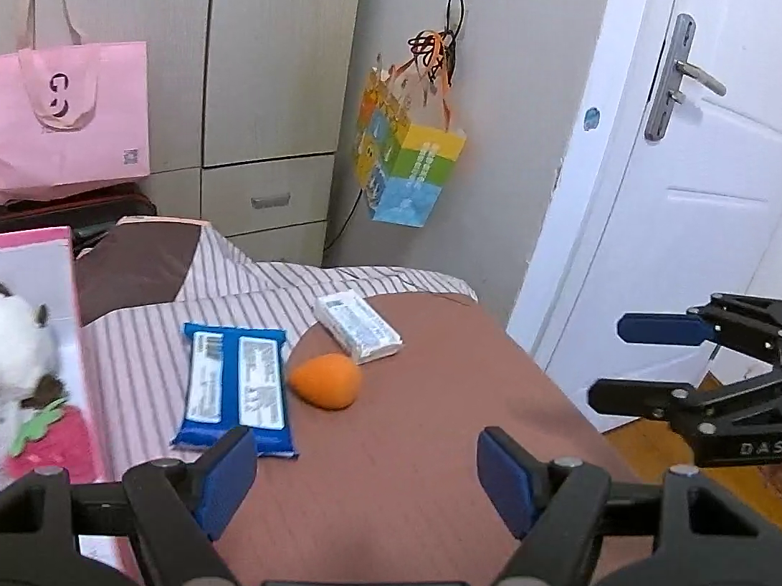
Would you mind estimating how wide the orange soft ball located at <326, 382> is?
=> 4.6 cm
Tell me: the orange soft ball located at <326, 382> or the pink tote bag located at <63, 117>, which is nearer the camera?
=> The orange soft ball
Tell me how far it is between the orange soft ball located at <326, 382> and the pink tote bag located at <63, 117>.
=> 72.9 cm
